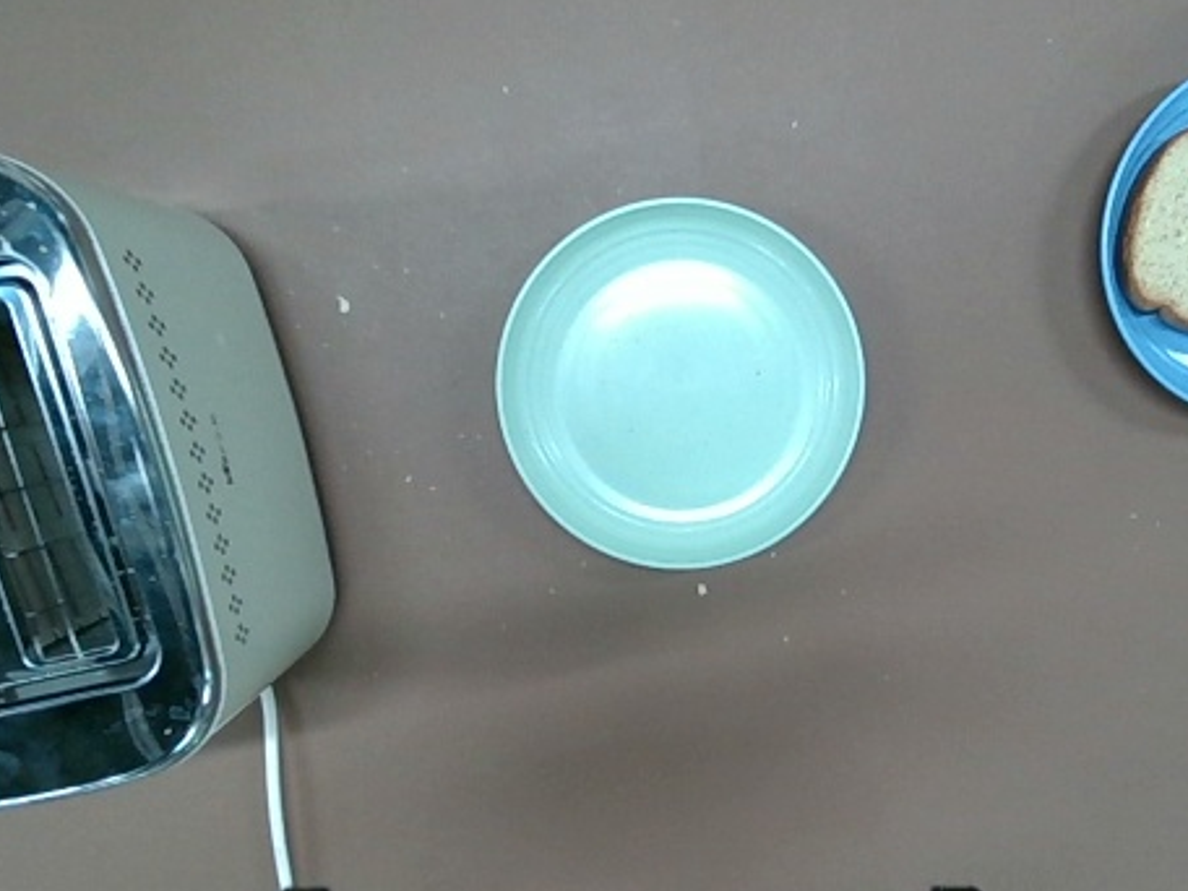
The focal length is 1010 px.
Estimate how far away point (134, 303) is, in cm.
39.3
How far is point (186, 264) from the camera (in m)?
0.45
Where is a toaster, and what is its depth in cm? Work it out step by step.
Pixel: (69, 334)
Edge pixels: (95, 186), (95, 788)
Apparent span = 788 - 186 = 602 px
True span: about 24.1 cm
Depth = focal length * true span / apparent span = 1010 * 24.1 / 602 = 40.4 cm
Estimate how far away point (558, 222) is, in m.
0.55
